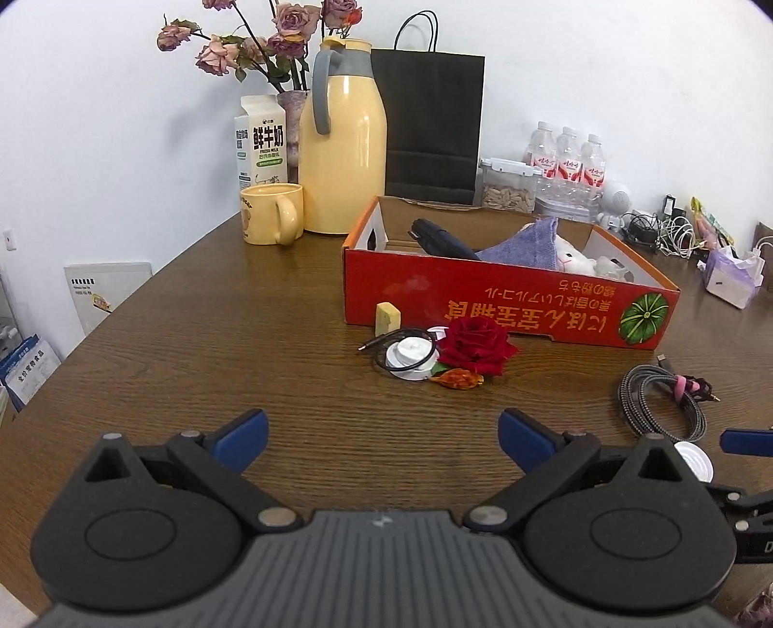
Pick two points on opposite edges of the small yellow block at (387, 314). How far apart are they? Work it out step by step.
Physical size ≈ 2.4 cm
Edges: (387, 302), (387, 333)
Apparent size = 333 - 302 = 31 px
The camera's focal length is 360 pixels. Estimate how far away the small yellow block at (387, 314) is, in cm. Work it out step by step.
Distance from the camera = focal length × physical size / apparent size = 360 × 2.4 / 31 = 27.9 cm
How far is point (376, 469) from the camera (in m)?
0.193
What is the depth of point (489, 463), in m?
0.197
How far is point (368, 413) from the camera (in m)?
0.231
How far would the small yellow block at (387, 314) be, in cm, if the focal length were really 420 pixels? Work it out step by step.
Distance from the camera = focal length × physical size / apparent size = 420 × 2.4 / 31 = 32.5 cm
